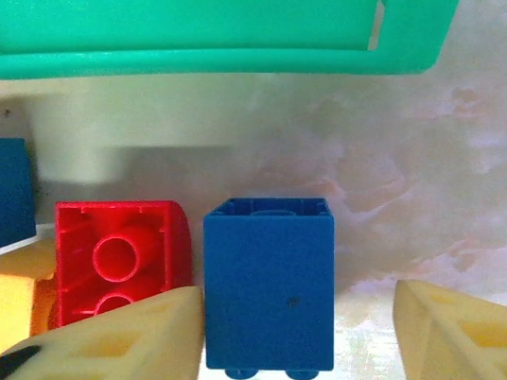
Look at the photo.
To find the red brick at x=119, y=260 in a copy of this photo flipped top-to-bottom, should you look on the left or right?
left
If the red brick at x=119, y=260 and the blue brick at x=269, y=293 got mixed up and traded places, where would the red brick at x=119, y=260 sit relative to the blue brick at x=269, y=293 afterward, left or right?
right
